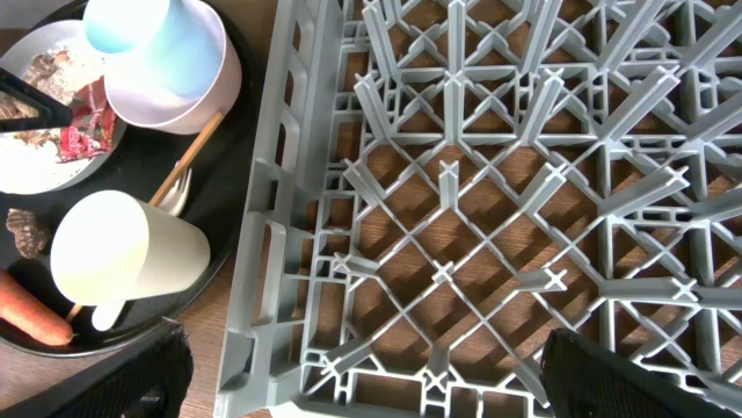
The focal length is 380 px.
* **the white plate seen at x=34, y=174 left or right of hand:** left
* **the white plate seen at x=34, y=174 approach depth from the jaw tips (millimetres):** 284
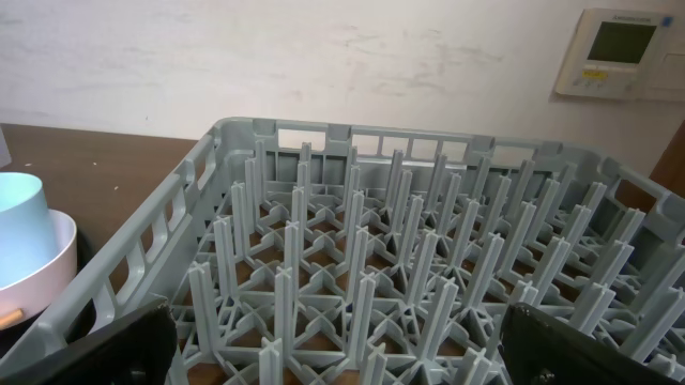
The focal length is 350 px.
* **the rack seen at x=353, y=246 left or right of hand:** right
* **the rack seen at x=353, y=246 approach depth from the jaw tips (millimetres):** 158
